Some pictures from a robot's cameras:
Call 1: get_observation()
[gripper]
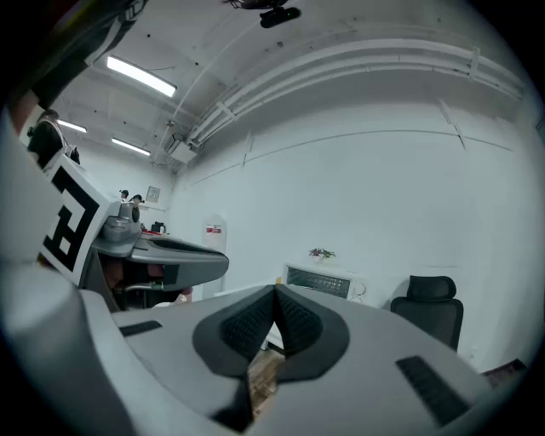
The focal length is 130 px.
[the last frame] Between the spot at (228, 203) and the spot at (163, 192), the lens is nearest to the spot at (228, 203).
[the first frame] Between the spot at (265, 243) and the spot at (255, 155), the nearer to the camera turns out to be the spot at (265, 243).
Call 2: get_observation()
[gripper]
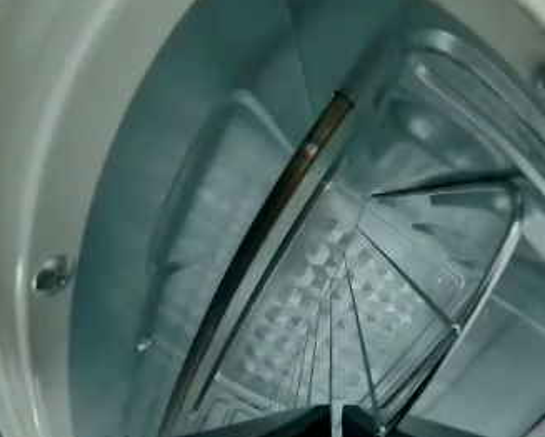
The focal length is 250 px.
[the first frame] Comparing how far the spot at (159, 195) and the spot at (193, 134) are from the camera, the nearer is the spot at (193, 134).
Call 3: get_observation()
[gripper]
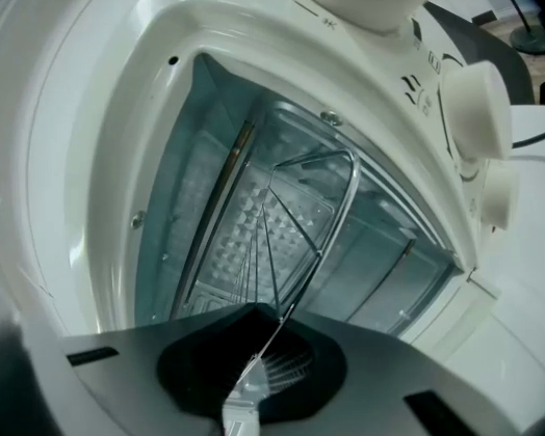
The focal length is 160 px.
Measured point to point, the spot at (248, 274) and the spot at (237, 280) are 0.04 metres apart.
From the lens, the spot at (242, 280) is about 0.34 metres away.
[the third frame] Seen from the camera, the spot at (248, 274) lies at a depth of 0.33 metres.
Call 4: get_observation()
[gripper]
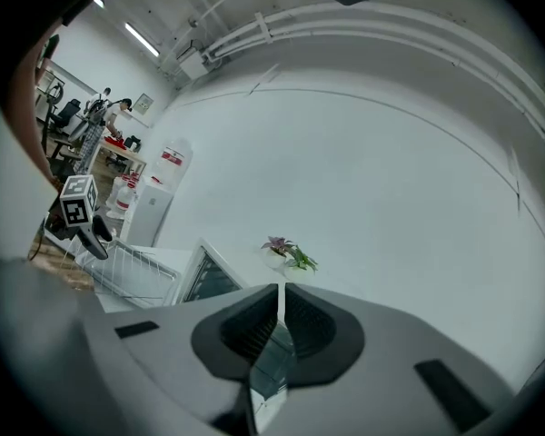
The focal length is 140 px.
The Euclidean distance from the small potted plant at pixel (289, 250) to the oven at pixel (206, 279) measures 0.24 metres.
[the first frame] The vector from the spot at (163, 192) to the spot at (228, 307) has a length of 5.42 metres.
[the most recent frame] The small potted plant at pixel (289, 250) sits 0.33 metres from the camera.
